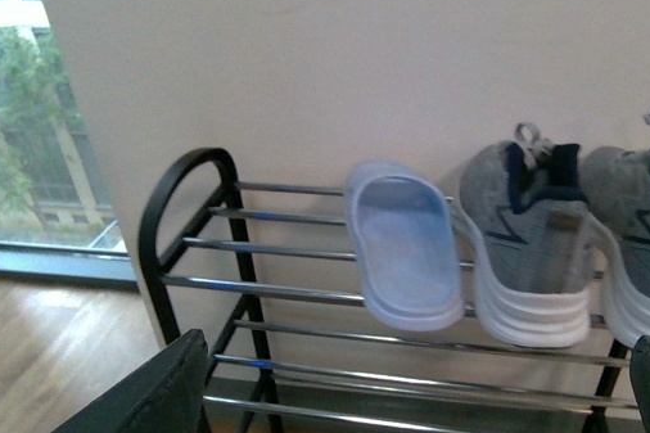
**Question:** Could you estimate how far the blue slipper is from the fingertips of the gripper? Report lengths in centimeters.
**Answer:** 33.9

